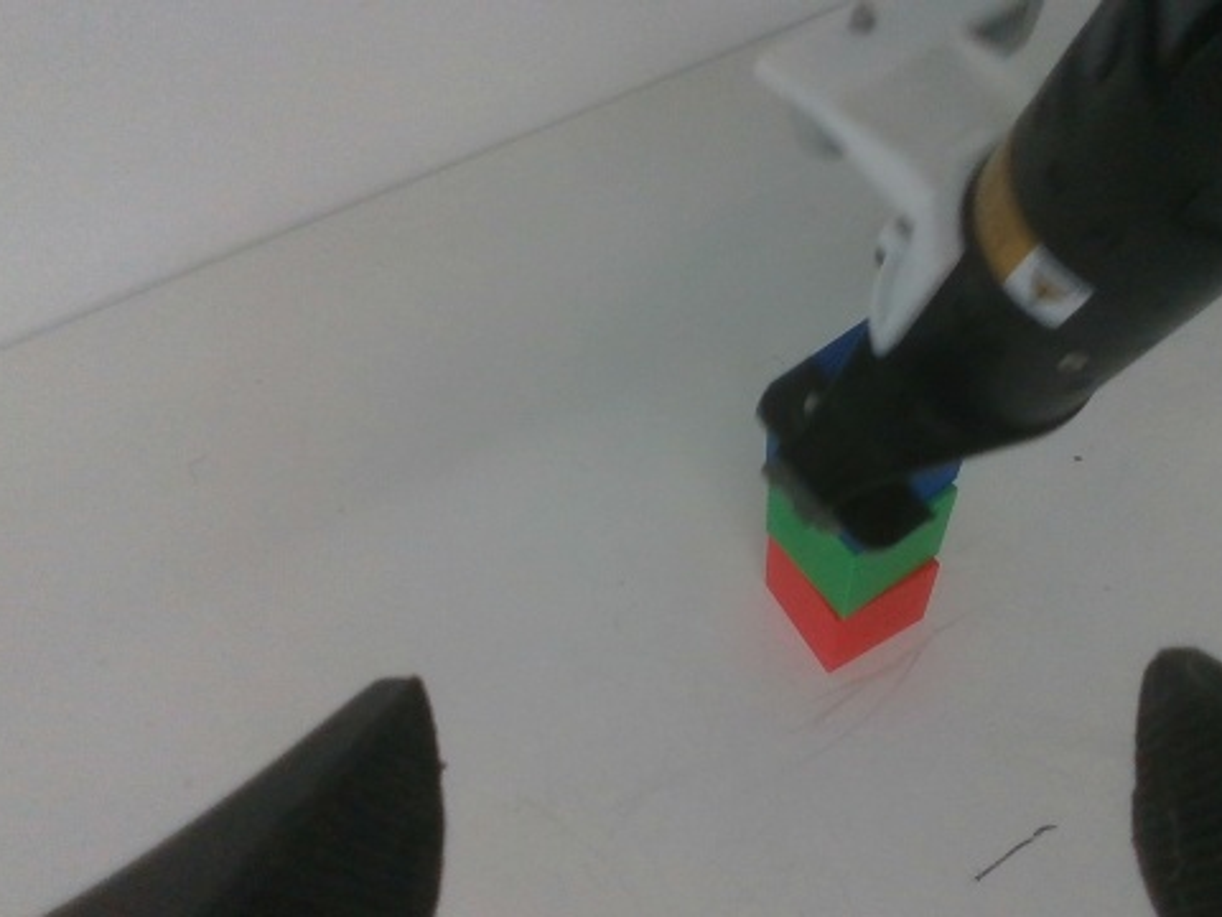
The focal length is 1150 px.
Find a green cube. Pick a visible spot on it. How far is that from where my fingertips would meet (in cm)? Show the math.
Where the fingertips would meet: pixel (809, 741), depth ≈ 11.9 cm
Green cube: pixel (849, 571), depth ≈ 41.4 cm
Ahead = object depth - fingertip depth = 41.4 - 11.9 = 29.5 cm
Right of the fingertips ≈ 2.3 cm
Down from the fingertips ≈ 1.0 cm
Distance = √(ahead² + right² + down²) = √(29.5² + 2.3² + 1.0²) = 29.6 cm
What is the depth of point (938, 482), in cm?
40.3
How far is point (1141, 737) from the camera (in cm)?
11.7
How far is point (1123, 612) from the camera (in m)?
0.507
